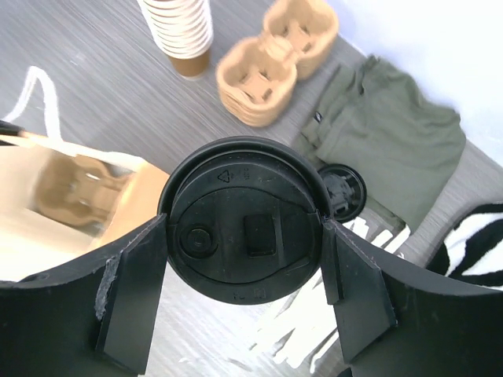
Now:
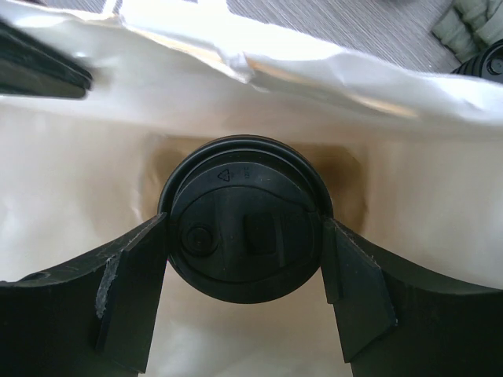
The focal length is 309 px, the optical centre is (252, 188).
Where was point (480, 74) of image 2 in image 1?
hidden
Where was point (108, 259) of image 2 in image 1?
on the gripper
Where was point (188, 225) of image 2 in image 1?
moved
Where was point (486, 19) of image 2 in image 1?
[320, 144]
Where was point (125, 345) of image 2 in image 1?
on the gripper
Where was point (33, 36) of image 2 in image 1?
out of view
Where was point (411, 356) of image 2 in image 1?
on the gripper
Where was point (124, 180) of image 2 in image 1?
hidden
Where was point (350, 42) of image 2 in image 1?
hidden
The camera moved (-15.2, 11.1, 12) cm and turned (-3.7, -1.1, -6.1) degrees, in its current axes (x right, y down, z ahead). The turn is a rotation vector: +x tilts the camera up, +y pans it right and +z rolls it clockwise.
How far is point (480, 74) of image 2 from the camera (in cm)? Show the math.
Match in image 1: hidden, so can't triangulate
Depth by eye ≈ 33.1 cm
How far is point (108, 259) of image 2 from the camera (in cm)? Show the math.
Match in image 1: it moves with the camera, so can't triangulate
Depth by eye ≈ 8.9 cm
